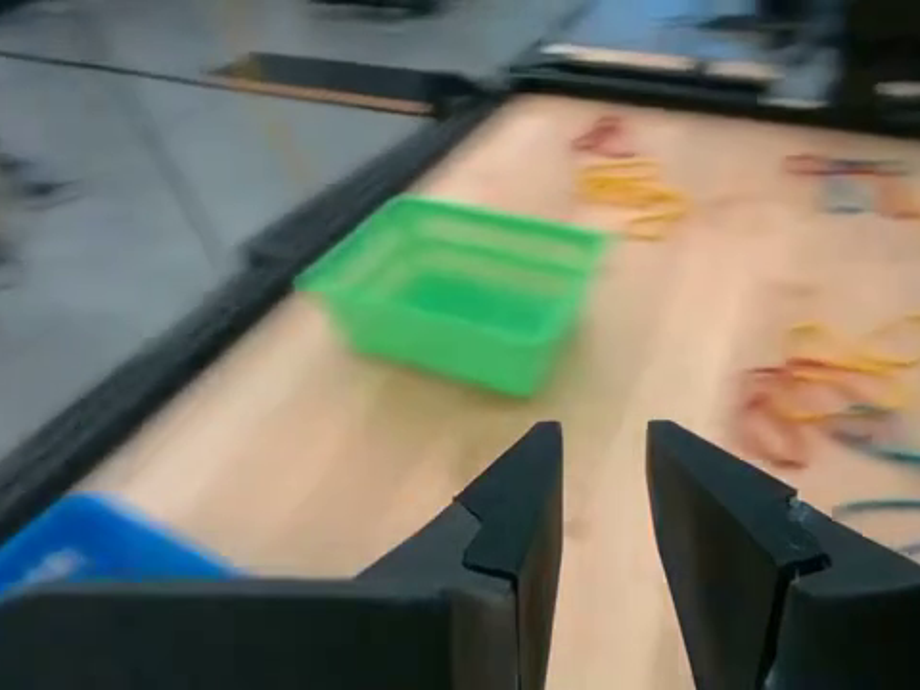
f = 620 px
Q1. In image coordinates, must the green basket at (x=453, y=284) move up or down to reach the blue basket at (x=87, y=543)?
A1. down

Q2. What horizontal direction, left or right, takes the green basket at (x=453, y=284) to the blue basket at (x=87, y=543) in this picture?
A2. left

Q3. With respect to the blue basket at (x=87, y=543), where is the green basket at (x=453, y=284) in depth from the camera: farther or closer?
A3. farther

